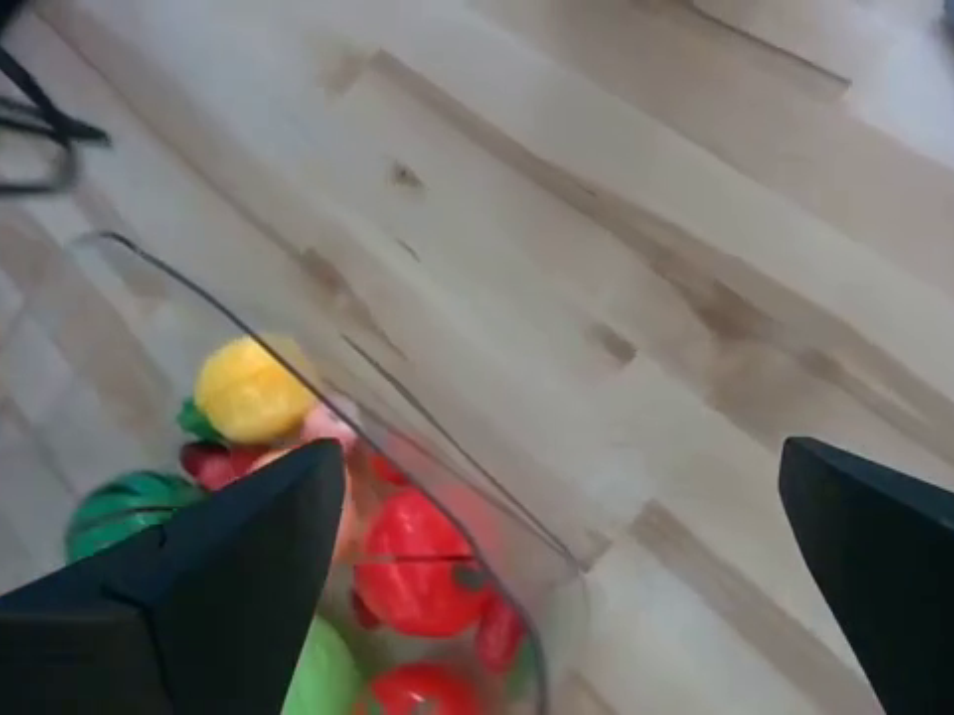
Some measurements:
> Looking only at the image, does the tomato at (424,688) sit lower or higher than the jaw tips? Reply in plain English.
In the image, the tomato at (424,688) appears lower than the jaw tips.
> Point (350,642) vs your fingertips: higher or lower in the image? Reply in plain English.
Point (350,642) is lower in the image.
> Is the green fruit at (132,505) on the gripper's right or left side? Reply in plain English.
In the photo, the green fruit at (132,505) is found to the left of the gripper.
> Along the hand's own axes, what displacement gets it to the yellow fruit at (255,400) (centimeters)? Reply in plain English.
In the end effector's own frame, reaching the yellow fruit at (255,400) takes a move of 13.0 cm left, 6.6 cm down and 17.1 cm forward.
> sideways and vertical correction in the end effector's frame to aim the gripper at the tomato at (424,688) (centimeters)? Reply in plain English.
To line the gripper up with the tomato at (424,688) in its own frame, it should move 4.7 cm left and 14.8 cm down.
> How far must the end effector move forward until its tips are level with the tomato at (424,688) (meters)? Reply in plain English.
In the gripper's forward direction, the gap from the tips to the tomato at (424,688) measures 0.089 m.
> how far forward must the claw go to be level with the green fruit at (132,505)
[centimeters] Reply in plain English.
Moving straight along its axis, the tool tip reaches the level of the green fruit at (132,505) after 15.5 cm.
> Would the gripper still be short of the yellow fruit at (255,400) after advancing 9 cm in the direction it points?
Yes
